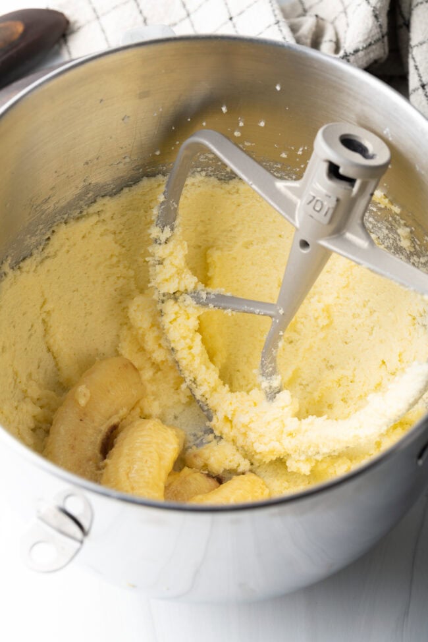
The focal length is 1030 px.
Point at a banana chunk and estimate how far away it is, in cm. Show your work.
Position in the image: (93, 416)
Endpoints: (64, 467), (126, 359)
Apparent span = √((126 − 64)² + (467 − 359)²) = 125 px
Real span ≈ 6.5 cm
Depth = focal length × real span ÷ apparent span = 1030 × 6.5 ÷ 125 = 53.6 cm
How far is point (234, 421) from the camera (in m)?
0.56
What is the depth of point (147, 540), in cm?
40.3
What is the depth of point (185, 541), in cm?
39.8
